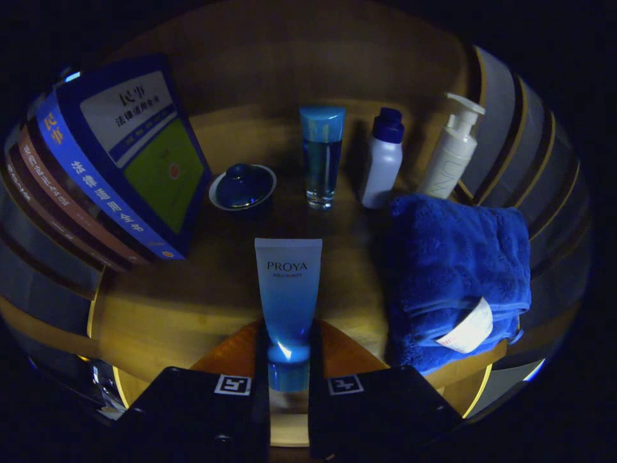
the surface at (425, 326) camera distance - 11.2 centimeters
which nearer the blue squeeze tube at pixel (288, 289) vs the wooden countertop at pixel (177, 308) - the blue squeeze tube
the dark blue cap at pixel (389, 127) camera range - 16.9 centimeters
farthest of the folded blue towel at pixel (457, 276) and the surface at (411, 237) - the surface at (411, 237)
